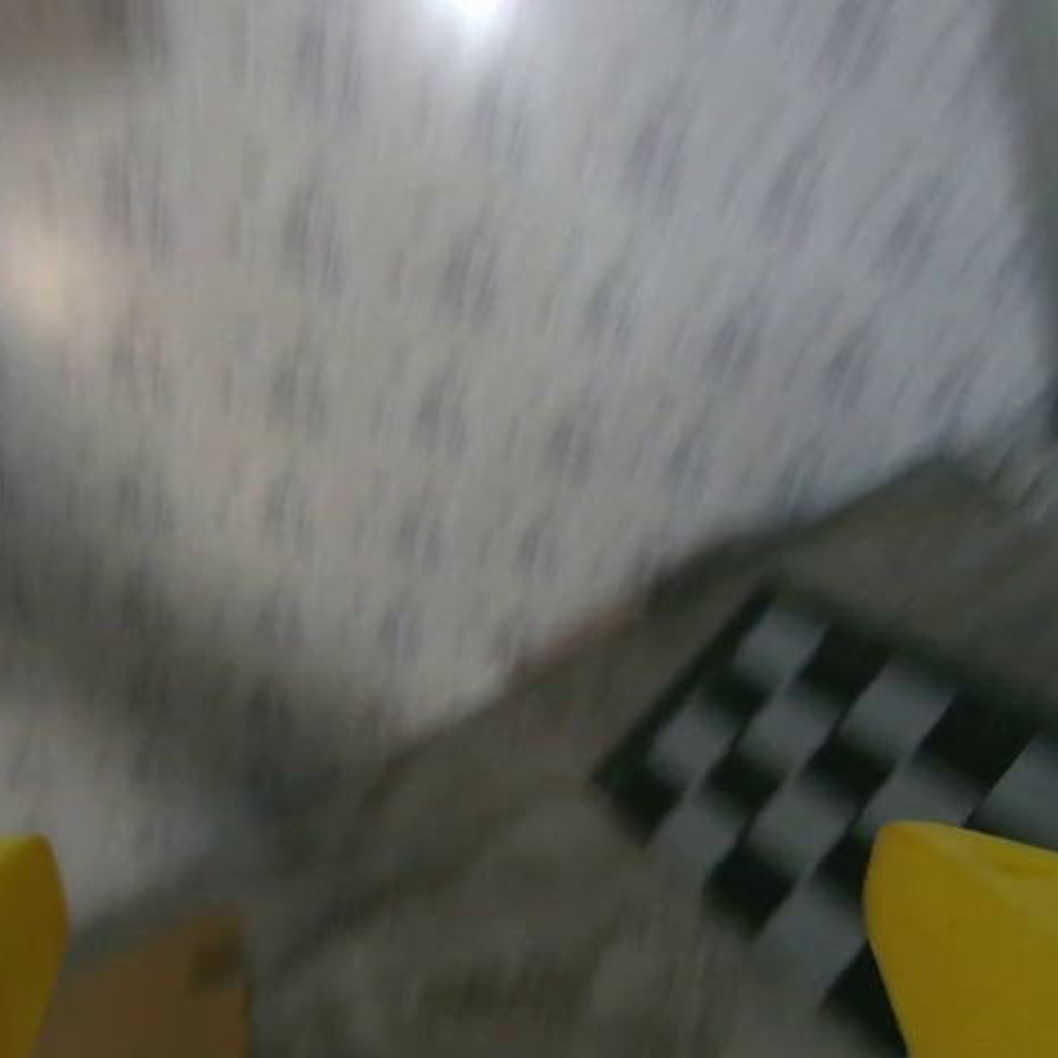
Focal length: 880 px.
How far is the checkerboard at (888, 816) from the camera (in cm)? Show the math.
Real size ≈ 17.6 cm
Endpoints: (769, 950), (1003, 690)
Size in pixels = sqrt((1003 - 769)^2 + (950 - 690)^2) = 350 px
Depth = focal length * real size / size in pixels = 880 * 17.6 / 350 = 44.3 cm
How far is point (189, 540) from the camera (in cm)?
54.7
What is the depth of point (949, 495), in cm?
57.0
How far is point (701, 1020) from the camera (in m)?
0.455
